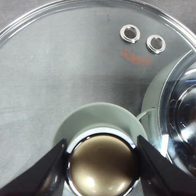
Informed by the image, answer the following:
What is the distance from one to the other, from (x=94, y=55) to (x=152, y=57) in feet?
0.42

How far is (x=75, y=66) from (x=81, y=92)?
0.200ft

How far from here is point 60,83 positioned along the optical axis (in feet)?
1.37

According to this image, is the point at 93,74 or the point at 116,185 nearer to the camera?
the point at 116,185

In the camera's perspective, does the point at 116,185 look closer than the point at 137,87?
Yes

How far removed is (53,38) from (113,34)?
5.44 inches

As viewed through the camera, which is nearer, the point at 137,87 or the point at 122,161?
the point at 122,161

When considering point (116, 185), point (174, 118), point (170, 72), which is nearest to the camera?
point (116, 185)

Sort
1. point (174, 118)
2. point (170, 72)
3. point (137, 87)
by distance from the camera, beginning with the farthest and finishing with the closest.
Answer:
point (137, 87) → point (174, 118) → point (170, 72)

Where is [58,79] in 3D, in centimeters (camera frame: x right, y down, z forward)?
(-8.9, -4.2, 41.9)

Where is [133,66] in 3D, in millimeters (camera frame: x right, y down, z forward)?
(79, -71, 406)

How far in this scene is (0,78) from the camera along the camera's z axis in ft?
1.42

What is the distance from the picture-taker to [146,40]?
0.41 metres

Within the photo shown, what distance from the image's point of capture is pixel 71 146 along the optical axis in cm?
9.4

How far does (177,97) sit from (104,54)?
0.592 feet

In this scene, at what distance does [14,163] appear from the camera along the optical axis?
40.4cm

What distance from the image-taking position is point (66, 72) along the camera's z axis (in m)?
0.42

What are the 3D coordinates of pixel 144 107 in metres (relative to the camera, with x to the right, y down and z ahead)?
(0.088, 0.018, 0.348)

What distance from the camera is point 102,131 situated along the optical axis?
0.314 feet

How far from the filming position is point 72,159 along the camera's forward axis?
0.09 m

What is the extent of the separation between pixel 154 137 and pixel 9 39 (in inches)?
8.45

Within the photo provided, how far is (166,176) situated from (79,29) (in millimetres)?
413

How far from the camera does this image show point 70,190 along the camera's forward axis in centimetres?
7.0
